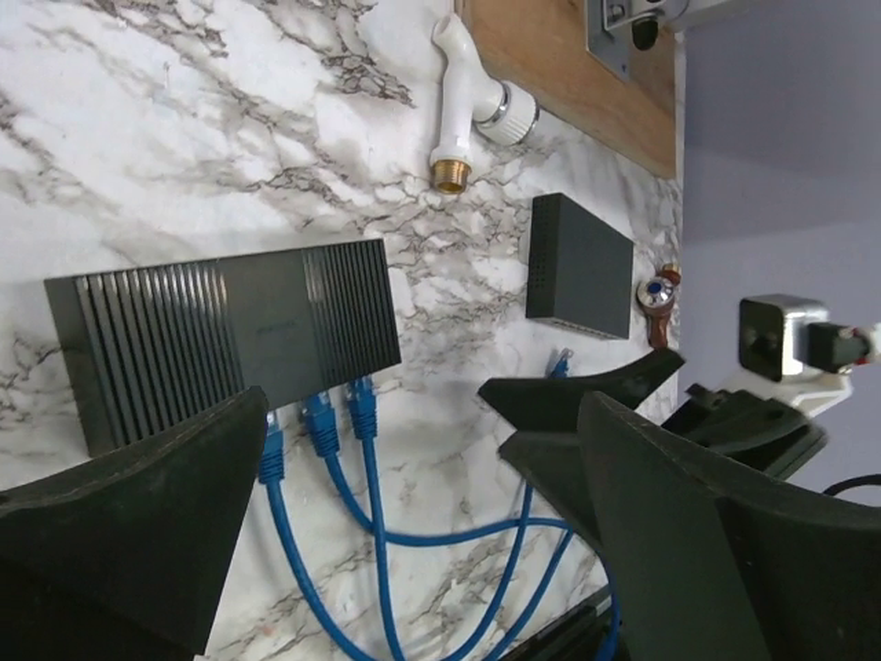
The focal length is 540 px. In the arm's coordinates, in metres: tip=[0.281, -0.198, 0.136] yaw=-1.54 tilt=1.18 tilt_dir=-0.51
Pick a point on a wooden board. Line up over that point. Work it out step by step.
Wooden board: pixel (530, 42)
Where the gripper would land: (201, 390)
Gap right in the image ≈ 0.239 m
Gap up in the image ≈ 0.255 m
Image right, in the arm's axes = (cos(yaw), sin(yaw)) = (cos(-1.54), sin(-1.54)) = (0.031, -1.000)
Image up, in the arm's axes = (-sin(yaw), cos(yaw)) = (1.000, 0.031)
Move = gap right × image right + gap up × image up = 0.239 × (0.031, -1.000) + 0.255 × (1.000, 0.031) = (0.262, -0.231) m
New position = tip + move = (0.281, -0.198) + (0.262, -0.231) = (0.543, -0.429) m
Length of the move = √(0.262² + (-0.231)²) = 0.349 m
Already lined up (within 0.02 m)? 0.349 ≥ 0.02, so no
